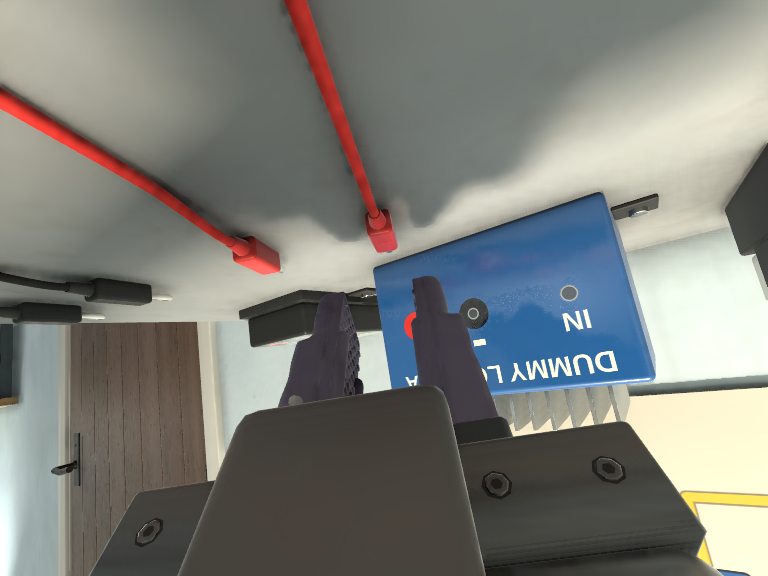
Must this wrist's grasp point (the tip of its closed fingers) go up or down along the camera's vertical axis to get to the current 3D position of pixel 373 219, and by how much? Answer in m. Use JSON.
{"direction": "up", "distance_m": 0.037}

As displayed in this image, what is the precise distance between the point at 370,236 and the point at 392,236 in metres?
0.011

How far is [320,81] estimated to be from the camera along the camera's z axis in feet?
0.263

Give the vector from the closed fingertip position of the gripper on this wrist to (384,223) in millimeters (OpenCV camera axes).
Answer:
(0, -37, 0)

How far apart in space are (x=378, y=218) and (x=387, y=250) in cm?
3.6

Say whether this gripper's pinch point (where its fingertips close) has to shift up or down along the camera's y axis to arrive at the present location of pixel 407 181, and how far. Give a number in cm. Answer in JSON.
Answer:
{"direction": "up", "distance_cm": 5.0}

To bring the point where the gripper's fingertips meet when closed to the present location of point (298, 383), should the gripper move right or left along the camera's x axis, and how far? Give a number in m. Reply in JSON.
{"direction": "left", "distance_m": 0.025}

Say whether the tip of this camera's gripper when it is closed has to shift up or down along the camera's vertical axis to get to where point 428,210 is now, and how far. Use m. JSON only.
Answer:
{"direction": "up", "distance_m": 0.045}

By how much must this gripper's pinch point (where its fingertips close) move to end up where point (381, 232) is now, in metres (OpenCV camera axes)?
(-0.001, -0.034, 0.001)

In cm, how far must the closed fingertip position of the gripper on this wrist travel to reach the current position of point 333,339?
3.8

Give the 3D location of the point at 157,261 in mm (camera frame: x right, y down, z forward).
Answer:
(-107, -13, 180)

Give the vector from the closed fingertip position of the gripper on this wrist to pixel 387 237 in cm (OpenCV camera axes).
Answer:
(0.1, -3.2, 0.7)

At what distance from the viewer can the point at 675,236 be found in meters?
0.320

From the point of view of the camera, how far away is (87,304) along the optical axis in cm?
23.5

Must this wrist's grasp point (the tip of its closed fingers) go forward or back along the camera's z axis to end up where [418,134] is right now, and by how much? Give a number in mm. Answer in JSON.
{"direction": "back", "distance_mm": 47}

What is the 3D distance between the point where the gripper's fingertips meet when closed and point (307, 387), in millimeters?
59

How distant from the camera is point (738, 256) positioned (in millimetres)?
315

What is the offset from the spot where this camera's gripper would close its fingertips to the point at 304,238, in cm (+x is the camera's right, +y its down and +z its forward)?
(-3.8, -3.4, 2.4)

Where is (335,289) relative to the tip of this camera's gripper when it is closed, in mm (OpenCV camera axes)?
(-40, -9, 152)
